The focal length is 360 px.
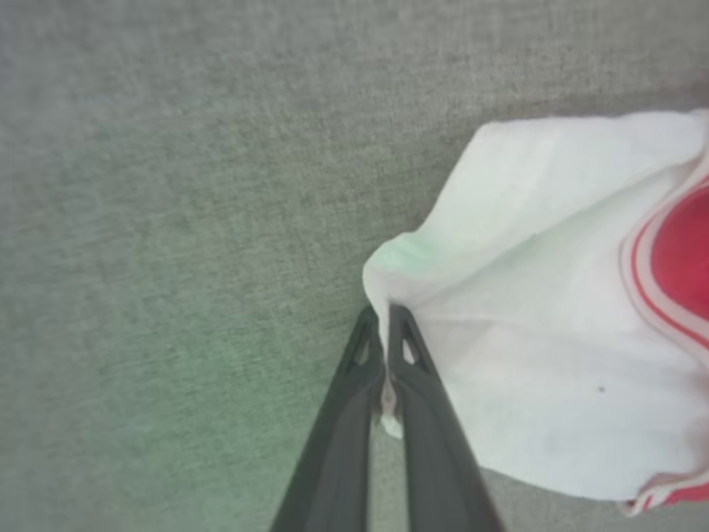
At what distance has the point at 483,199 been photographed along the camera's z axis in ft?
0.268

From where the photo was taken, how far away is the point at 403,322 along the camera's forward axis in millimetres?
86

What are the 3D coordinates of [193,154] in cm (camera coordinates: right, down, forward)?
(-3.8, -2.7, 8.9)

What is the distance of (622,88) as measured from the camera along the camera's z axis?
3.25 inches

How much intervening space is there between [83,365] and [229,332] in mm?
40

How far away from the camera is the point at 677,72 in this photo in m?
0.081

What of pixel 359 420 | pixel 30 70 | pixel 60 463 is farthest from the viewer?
pixel 60 463

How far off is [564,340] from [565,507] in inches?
3.13

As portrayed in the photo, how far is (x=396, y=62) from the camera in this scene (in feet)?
0.272

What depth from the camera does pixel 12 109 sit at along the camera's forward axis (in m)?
0.089

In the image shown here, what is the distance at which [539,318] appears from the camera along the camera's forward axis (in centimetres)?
9.4

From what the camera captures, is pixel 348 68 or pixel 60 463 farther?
pixel 60 463

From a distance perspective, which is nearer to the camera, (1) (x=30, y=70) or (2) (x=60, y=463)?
(1) (x=30, y=70)

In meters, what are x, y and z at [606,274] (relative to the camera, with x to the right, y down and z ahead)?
(0.067, 0.002, 0.089)

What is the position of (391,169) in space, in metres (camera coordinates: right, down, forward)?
(0.009, -0.024, 0.089)

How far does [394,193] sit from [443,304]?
0.031m

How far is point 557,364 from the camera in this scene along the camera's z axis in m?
0.098

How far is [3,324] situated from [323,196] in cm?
9.1

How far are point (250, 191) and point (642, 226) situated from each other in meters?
0.099

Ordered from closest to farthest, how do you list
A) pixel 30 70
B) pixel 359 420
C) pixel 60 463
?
pixel 359 420 → pixel 30 70 → pixel 60 463

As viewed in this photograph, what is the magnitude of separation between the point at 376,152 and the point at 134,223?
0.204ft

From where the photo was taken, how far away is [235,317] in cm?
9.9

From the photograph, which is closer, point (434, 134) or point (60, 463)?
point (434, 134)
